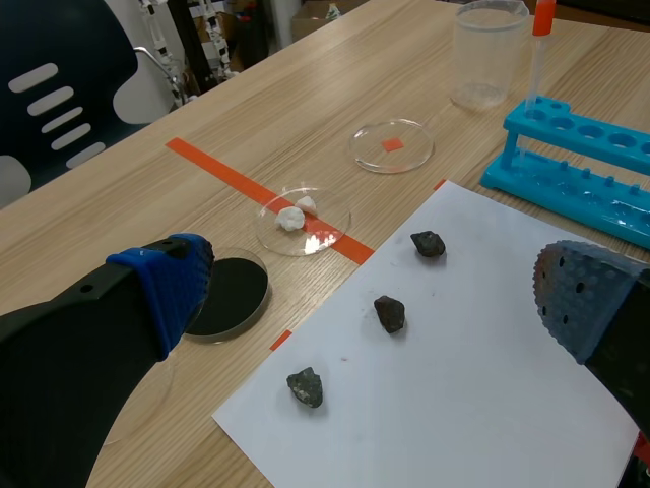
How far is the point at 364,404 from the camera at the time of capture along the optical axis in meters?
0.262

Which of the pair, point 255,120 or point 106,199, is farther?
point 255,120

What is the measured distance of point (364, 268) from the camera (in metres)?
0.335

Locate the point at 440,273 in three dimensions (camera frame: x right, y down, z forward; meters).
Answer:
(0.090, 0.018, 0.321)

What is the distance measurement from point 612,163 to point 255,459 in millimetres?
322

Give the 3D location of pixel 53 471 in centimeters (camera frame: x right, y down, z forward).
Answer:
(-4.4, 3.5, 6.3)

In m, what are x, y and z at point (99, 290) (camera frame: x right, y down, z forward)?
(-0.044, 0.007, 0.076)

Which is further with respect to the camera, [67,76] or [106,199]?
[67,76]

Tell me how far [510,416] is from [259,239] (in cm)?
24.5

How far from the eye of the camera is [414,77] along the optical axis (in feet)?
1.747

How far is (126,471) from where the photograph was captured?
25.2cm

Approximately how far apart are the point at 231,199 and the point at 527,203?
286 millimetres

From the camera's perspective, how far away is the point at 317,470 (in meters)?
0.239

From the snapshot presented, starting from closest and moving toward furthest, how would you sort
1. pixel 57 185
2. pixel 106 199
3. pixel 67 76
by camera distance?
1. pixel 106 199
2. pixel 57 185
3. pixel 67 76

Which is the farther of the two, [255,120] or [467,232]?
[255,120]

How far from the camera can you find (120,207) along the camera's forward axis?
426 mm

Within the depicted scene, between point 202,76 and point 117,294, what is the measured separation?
6.795 feet

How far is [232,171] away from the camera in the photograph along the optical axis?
0.445 meters

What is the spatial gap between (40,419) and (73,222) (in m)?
0.428

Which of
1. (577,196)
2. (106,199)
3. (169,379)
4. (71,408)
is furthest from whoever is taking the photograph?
(106,199)

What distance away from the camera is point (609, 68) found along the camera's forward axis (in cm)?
49.2

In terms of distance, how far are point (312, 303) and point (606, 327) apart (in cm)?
24.7

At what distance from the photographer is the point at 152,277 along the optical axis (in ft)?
0.290
